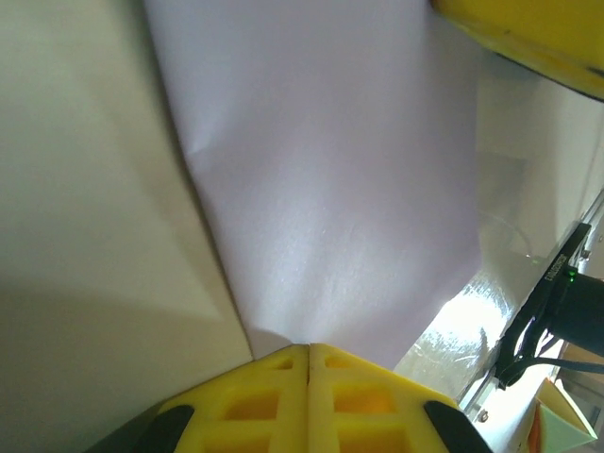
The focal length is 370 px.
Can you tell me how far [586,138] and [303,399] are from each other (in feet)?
0.982

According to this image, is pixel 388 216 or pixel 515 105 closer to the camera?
pixel 388 216

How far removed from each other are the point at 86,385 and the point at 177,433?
0.016m

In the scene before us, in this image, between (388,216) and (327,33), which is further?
(388,216)

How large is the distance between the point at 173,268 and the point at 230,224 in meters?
0.012

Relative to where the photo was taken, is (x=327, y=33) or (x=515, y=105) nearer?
(x=327, y=33)

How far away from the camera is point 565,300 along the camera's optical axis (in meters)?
0.312

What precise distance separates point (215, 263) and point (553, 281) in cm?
34.0

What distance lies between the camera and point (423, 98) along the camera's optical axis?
0.316 feet

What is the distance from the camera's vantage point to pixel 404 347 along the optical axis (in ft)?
0.460

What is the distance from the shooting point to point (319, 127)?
7.3cm

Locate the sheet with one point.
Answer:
(320,188)

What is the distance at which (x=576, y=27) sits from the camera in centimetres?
6.7

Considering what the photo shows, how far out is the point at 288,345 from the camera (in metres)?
0.088

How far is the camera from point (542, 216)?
240 millimetres

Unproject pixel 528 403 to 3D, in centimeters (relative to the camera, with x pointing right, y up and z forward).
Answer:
(34.5, -27.0, 55.9)

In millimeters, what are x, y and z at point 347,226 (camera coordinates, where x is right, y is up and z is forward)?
(11, 0, 91)

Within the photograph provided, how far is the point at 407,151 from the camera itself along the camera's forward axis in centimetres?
9.9
